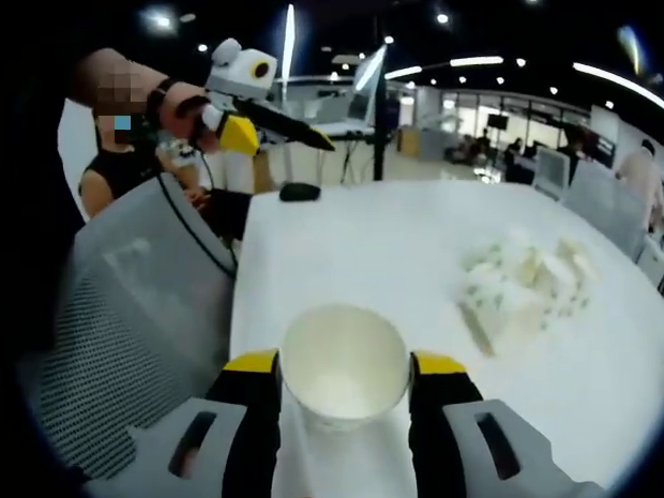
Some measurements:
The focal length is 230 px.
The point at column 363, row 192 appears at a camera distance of 555 mm.
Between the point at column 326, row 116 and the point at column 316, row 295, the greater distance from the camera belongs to the point at column 326, row 116.
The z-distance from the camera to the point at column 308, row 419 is 138 mm.
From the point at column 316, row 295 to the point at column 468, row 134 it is 5448 mm.
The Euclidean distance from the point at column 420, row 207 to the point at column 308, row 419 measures 462 mm.
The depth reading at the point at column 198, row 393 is 146 mm.
